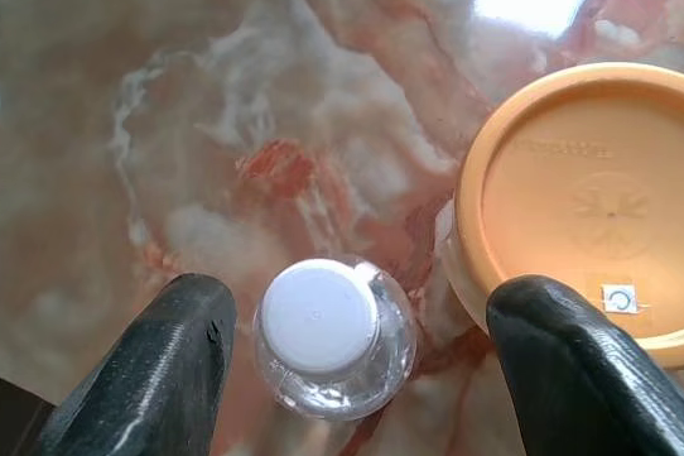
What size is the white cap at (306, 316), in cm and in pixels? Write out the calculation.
True size ≈ 2.7 cm
Opposite edges: (261, 316), (377, 316)
Apparent size = 377 - 261 = 116 px
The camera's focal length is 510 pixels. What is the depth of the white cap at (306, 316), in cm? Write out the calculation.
Distance = focal length · true size / apparent size = 510 · 2.7 / 116 = 11.9 cm
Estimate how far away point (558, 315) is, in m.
0.08
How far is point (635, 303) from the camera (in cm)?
17.7
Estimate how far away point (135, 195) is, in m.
0.27
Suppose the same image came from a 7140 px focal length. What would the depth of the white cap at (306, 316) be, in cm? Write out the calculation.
Distance = focal length · true size / apparent size = 7140 · 2.7 / 116 = 166.2 cm
